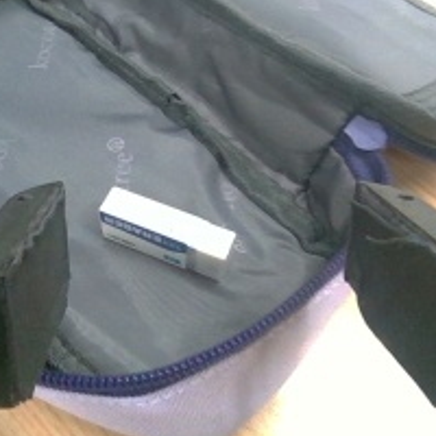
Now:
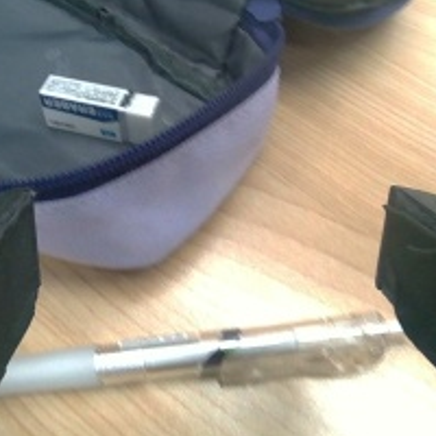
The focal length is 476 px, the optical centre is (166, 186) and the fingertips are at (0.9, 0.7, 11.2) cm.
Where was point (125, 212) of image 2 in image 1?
[191, 406]
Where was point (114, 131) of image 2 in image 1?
[179, 259]
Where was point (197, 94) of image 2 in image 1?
[272, 214]
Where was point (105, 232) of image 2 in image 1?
[166, 421]
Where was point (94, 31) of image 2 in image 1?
[162, 116]
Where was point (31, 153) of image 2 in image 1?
[83, 274]
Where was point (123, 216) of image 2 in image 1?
[187, 410]
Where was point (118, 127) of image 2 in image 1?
[185, 257]
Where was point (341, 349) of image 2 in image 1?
out of view
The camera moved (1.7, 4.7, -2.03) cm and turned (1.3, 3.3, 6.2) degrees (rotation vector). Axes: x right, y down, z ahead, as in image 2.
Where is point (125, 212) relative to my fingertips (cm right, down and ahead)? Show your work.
In image 1: (191, 406)
Lens distortion: small
Without the rotation = (191, 406) rotated by (-1.3, -3.3, -6.2) degrees = (188, 416)
Parallax in y = 416 - 212 = 204 px
Pixels from centre = 416 - 186 = 230 px
Depth = (focal length · move down - pixels from centre · move ahead) / parallax = (476 · 4.7 - 230 · (-2.03)) / 204 = (2237.2 - (-466.9)) / 204 = 2704.1 / 204 = 13.3 cm
Right of the camera = (x - centre x) · depth / focal length = (125 - 166) · 13.3 / 476 = -1.1 cm
Down from the camera = (y - centre y) · depth / focal length = (212 - 186) · 13.3 / 476 = 0.7 cm
Offset = (right, down, depth) - fingertips = (-1.1, 0.7, 13.3) - (0.9, 0.7, 11.2) = (-2.0, 0.0, 2.1) cm
If I closed now, would that point be between the fingertips? no
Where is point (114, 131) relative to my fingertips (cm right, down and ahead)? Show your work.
In image 1: (179, 259)
Lens distortion: small
Without the rotation = (179, 259) rotated by (-1.3, -3.3, -6.2) degrees = (160, 270)
Parallax in y = 270 - 131 = 139 px
Pixels from centre = 270 - 186 = 84 px
Depth = (focal length · move down - pixels from centre · move ahead) / parallax = (476 · 4.7 - 84 · (-2.03)) / 139 = (2237.2 - (-170.52)) / 139 = 2407.72 / 139 = 17.3 cm
Right of the camera = (x - centre x) · depth / focal length = (114 - 166) · 17.3 / 476 = -1.9 cm
Down from the camera = (y - centre y) · depth / focal length = (131 - 186) · 17.3 / 476 = -2.0 cm
Offset = (right, down, depth) - fingertips = (-1.9, -2.0, 17.3) - (0.9, 0.7, 11.2) = (-2.8, -2.7, 6.1) cm
If I closed now, would that point be between the fingertips? no
